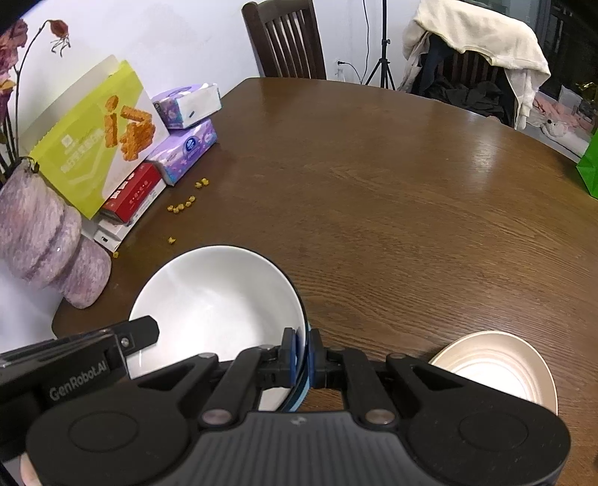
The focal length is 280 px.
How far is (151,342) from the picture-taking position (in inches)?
5.97

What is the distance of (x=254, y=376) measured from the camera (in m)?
0.081

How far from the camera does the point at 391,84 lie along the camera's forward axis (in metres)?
1.389

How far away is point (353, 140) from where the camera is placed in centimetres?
44.9

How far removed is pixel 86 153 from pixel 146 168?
11.5cm

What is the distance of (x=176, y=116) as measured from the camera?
0.382 metres

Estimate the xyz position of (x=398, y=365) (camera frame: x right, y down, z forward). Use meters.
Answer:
(0.032, 0.031, 0.083)

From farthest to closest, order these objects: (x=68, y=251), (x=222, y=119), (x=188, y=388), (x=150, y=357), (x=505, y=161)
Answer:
1. (x=222, y=119)
2. (x=505, y=161)
3. (x=68, y=251)
4. (x=150, y=357)
5. (x=188, y=388)

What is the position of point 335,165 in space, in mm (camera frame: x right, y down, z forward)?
(57, -168, 422)

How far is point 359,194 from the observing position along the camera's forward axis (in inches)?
15.25

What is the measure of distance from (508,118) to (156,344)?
149.9 cm

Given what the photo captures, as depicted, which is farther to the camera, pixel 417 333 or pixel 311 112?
pixel 311 112

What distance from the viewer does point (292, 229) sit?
14.58 inches

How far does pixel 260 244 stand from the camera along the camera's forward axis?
0.364m

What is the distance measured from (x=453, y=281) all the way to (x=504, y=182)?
0.249m

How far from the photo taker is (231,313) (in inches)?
6.93

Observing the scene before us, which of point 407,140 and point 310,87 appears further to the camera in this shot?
point 310,87

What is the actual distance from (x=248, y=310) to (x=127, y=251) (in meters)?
0.336

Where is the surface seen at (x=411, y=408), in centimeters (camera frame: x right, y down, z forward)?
(3.0, 3.7, 6.4)

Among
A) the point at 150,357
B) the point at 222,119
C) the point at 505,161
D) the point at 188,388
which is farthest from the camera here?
the point at 222,119

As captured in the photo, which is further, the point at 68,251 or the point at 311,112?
the point at 311,112

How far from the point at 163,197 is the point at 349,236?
0.328 meters

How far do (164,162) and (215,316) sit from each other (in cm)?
34.8
